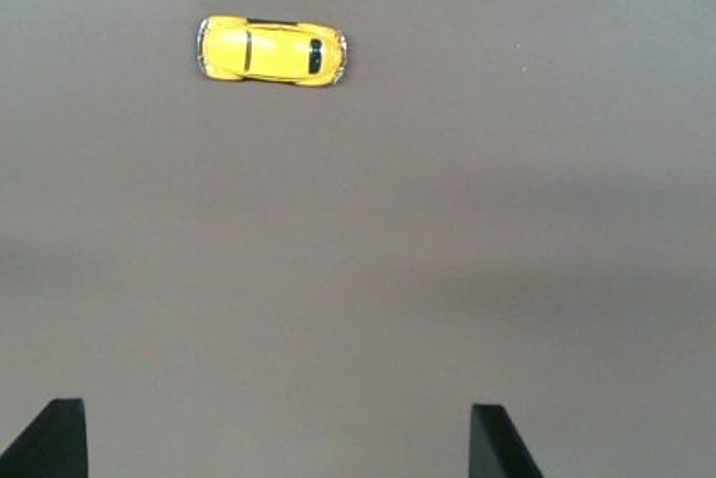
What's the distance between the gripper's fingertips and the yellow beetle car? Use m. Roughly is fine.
Approx. 0.36 meters
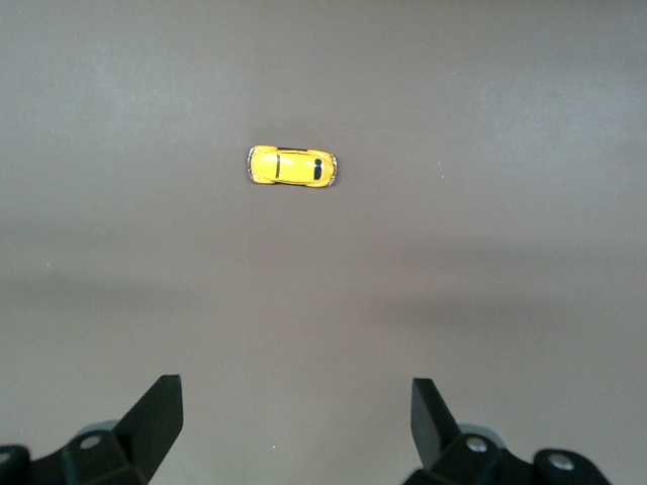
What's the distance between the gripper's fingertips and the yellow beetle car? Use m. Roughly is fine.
Approx. 0.36 meters
